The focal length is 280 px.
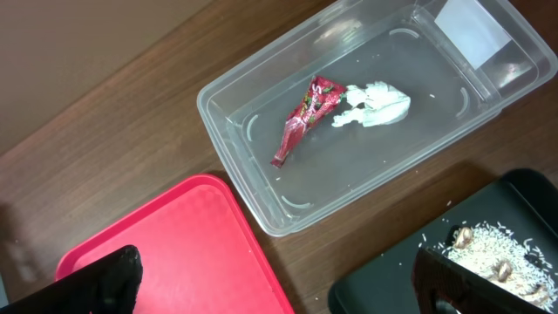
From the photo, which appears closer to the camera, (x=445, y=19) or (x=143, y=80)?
(x=445, y=19)

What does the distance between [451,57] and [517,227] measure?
0.724 feet

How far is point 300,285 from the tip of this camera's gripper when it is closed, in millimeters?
295

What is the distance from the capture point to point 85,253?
41.8cm

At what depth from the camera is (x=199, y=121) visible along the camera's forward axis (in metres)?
0.43

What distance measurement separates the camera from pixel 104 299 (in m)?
0.08

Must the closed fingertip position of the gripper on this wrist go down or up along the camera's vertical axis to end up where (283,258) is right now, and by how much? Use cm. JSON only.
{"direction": "down", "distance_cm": 9.8}

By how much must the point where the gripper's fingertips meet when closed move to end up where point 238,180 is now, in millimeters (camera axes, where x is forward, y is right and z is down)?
(198, -39, -9)

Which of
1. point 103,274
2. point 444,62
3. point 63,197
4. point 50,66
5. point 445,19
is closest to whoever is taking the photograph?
point 103,274

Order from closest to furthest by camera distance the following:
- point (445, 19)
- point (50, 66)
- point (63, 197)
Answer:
point (445, 19) < point (50, 66) < point (63, 197)

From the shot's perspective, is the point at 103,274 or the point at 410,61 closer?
the point at 103,274

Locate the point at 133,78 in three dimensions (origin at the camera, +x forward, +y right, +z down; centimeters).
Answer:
(46.3, -23.5, -12.9)

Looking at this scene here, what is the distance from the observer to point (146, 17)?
0.42 meters

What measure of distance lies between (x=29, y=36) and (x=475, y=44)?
0.55 metres

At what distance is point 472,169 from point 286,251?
0.25m

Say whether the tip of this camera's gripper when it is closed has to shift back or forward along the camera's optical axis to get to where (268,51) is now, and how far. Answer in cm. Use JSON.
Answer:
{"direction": "forward", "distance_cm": 21.8}

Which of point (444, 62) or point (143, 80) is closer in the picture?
point (444, 62)

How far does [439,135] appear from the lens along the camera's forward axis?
0.35m

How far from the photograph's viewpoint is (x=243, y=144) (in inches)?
15.72

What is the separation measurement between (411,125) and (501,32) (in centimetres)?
12.8

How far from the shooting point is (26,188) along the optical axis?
1.520 feet

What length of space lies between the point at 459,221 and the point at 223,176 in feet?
1.00

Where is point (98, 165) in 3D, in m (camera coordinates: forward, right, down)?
(0.446, -0.283, 0.014)

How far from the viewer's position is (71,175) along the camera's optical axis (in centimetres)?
45.1

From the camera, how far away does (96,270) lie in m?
0.07

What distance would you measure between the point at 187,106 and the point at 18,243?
1.143ft

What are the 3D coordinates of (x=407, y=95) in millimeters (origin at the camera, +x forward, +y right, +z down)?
(371, 173, -80)
